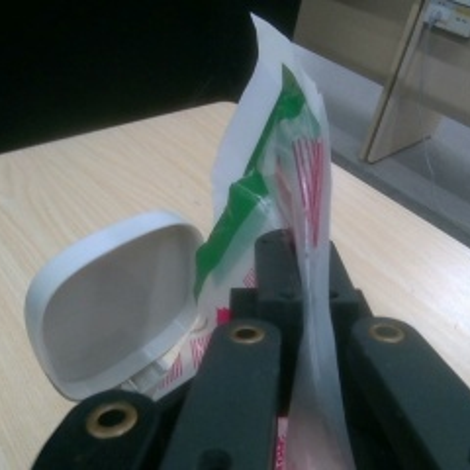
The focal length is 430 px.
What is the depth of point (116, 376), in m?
0.184
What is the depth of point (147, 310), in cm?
18.4
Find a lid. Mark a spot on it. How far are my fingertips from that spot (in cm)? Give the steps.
Where the fingertips would meet: pixel (283, 260), depth ≈ 11.2 cm
Lid: pixel (110, 306), depth ≈ 16.3 cm
Ahead = object depth − fingertip depth = 16.3 − 11.2 = 5.1 cm
Right of the fingertips ≈ -6.2 cm
Down from the fingertips ≈ 2.1 cm
Distance = √(ahead² + right² + down²) = √(5.1² + (-6.2)² + 2.1²) = 8.3 cm
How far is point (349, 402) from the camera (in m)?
0.072
